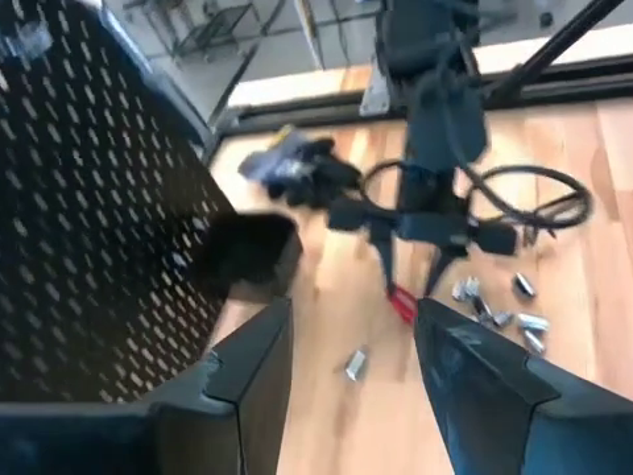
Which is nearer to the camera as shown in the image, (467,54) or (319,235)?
(467,54)

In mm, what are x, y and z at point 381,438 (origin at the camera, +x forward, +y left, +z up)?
(420, -65, -199)

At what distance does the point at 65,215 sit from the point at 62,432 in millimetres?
370

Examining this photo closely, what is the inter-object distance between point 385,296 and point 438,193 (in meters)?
0.178

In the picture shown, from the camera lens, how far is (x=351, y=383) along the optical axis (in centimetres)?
46.4

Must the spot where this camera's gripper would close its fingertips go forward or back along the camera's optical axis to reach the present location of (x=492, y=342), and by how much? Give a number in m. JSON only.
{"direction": "back", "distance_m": 0.030}

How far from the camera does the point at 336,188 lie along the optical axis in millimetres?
639

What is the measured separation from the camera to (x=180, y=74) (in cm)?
314.3

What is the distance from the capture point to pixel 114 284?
15.68 inches

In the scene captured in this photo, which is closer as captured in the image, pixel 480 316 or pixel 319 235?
pixel 480 316

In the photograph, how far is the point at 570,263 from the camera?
47.0 cm

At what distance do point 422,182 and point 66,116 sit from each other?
0.308 meters

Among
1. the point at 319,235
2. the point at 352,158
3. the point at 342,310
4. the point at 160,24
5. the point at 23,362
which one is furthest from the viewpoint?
the point at 160,24

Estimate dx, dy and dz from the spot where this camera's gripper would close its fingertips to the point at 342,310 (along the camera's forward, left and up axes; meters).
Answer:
(0.416, -0.021, -0.070)

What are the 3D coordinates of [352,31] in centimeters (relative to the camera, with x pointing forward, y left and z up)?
(273.7, -23.2, 132.2)

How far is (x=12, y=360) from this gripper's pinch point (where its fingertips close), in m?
0.324

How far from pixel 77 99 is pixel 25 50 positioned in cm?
4.9

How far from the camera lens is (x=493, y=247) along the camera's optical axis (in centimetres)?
41.3

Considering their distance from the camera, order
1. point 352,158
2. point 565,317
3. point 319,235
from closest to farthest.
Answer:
point 565,317 → point 319,235 → point 352,158

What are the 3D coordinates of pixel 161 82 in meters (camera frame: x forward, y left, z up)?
(0.369, 0.134, 0.134)

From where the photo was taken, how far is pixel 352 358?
0.481 metres

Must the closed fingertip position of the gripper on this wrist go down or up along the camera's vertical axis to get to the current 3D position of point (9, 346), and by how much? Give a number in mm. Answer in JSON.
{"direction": "down", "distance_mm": 61}

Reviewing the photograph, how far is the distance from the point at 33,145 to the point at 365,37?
103.84 inches

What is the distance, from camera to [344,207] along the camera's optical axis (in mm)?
431

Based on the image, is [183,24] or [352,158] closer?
[352,158]

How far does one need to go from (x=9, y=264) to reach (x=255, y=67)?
109.81 inches

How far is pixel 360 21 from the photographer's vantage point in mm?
2780
